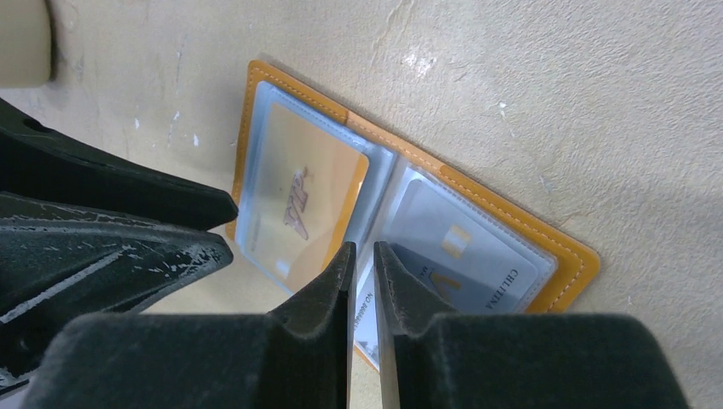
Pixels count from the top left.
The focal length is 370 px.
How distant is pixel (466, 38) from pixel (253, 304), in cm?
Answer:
19 cm
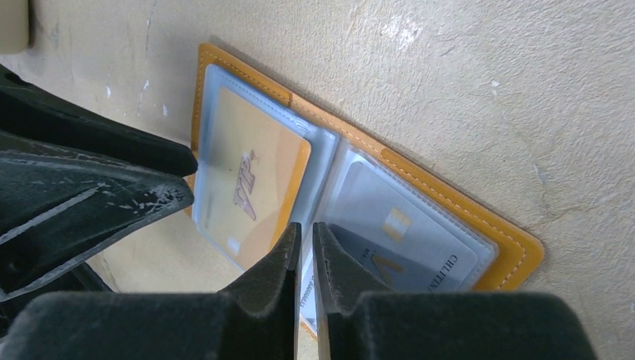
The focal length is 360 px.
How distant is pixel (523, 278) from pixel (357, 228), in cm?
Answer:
6 cm
